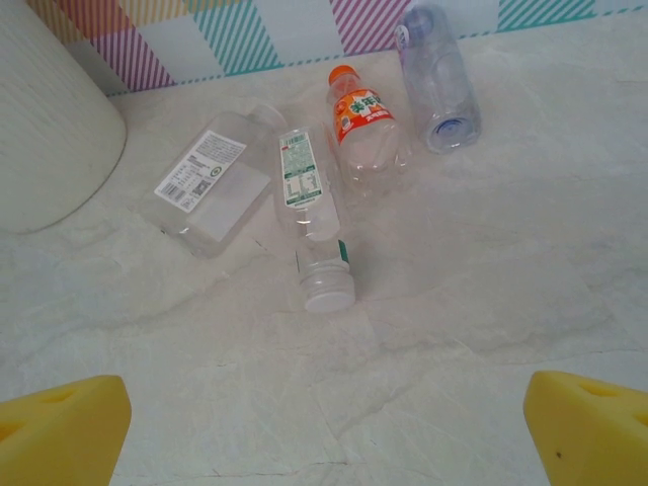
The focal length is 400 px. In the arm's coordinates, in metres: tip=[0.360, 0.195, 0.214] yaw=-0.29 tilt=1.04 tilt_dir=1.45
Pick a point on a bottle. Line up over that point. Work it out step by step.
Bottle: at (439, 88)
Where the gripper would land: (414, 455)
Gap right in the picture ≈ 0.063 m
Gap up in the picture ≈ 0.272 m
Picture right, in the arm's axes = (cos(yaw), sin(yaw)) = (cos(-0.29), sin(-0.29)) = (0.958, -0.286)
Picture up, in the arm's axes = (-sin(yaw), cos(yaw)) = (0.286, 0.958)
Move = gap right · picture right + gap up · picture up = 0.063 · (0.958, -0.286) + 0.272 · (0.286, 0.958) = (0.138, 0.243) m
Target = tip + move = (0.360, 0.195) + (0.138, 0.243) = (0.498, 0.438) m
Length of the move = √(0.138² + 0.243²) = 0.279 m
Already lined up (within 0.02 m)? 0.279 ≥ 0.02, so no
